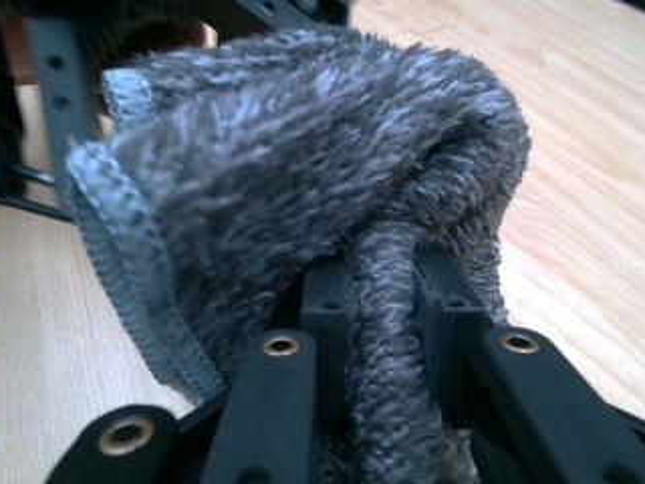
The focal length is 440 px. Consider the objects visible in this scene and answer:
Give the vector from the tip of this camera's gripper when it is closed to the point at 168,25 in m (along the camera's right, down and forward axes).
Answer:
(-0.058, -0.070, 0.018)

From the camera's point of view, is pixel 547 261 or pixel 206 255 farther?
pixel 547 261

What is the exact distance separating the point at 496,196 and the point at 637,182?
0.236 meters

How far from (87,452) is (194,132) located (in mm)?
47

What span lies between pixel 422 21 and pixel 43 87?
1.279 feet

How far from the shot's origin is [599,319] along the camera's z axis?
0.673 ft

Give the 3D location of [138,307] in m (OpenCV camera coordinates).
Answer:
(-0.032, 0.012, 0.078)

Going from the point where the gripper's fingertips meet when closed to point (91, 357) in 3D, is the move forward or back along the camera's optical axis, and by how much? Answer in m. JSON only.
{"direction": "forward", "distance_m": 0.078}

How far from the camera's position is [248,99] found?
76mm

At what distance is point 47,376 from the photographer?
18.5 centimetres

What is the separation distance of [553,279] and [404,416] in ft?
0.582

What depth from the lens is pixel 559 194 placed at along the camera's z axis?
0.261m

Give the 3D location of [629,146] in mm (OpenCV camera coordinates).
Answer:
(212, -66, 294)

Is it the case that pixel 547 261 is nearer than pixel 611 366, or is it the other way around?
pixel 611 366

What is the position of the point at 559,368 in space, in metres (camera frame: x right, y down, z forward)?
(0.034, 0.018, 0.062)

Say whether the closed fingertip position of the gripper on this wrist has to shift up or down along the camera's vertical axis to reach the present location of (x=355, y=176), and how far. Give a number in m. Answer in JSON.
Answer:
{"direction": "up", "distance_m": 0.019}

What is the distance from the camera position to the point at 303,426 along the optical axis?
2.09 inches

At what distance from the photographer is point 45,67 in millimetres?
106

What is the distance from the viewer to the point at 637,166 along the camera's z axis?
280 millimetres

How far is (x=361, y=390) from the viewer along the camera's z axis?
8.0cm

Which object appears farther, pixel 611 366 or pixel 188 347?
pixel 611 366

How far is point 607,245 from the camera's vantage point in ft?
0.773

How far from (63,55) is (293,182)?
73 mm

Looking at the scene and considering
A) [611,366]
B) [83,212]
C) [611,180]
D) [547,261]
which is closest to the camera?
[83,212]

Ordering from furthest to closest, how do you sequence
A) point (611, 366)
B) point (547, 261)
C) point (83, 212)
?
1. point (547, 261)
2. point (611, 366)
3. point (83, 212)

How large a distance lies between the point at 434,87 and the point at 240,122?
42 mm

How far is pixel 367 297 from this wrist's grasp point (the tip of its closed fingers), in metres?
0.029
